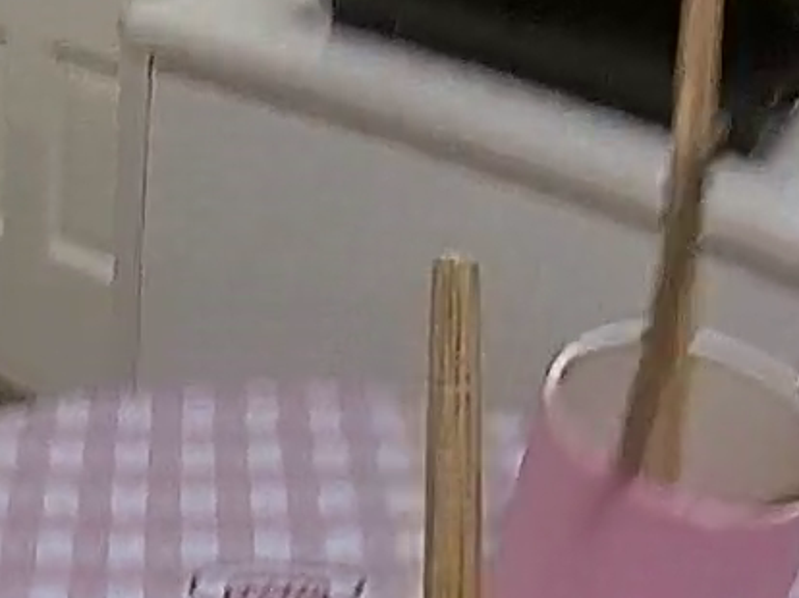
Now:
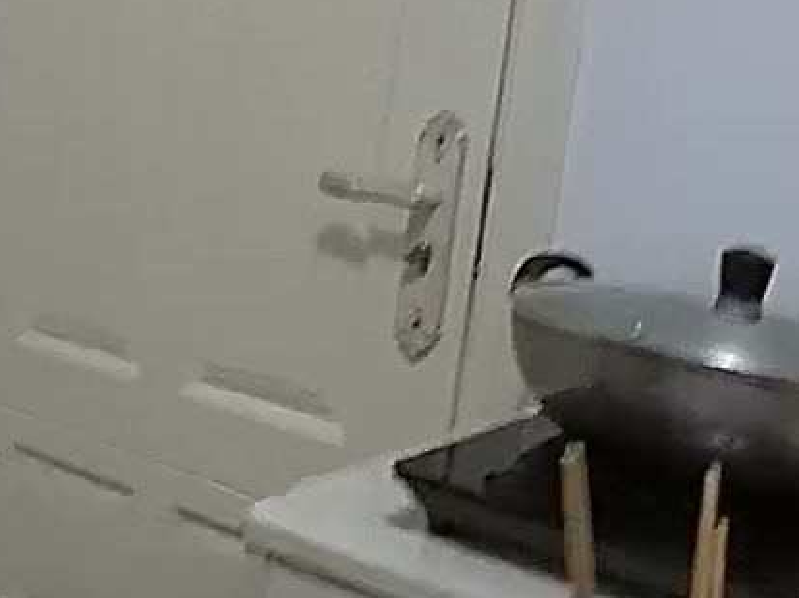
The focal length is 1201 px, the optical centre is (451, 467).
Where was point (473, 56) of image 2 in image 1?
out of view
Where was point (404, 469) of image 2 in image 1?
out of view
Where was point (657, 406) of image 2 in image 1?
out of view
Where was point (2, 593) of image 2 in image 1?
out of view
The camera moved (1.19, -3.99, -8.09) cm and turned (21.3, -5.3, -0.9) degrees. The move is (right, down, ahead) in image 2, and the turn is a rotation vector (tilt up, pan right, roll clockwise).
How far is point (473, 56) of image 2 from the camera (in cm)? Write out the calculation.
Match in image 1: out of view, so can't triangulate
Depth by eye ≈ 113.7 cm
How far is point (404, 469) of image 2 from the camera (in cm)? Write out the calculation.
Match in image 1: out of view, so can't triangulate
Depth by eye ≈ 73.2 cm
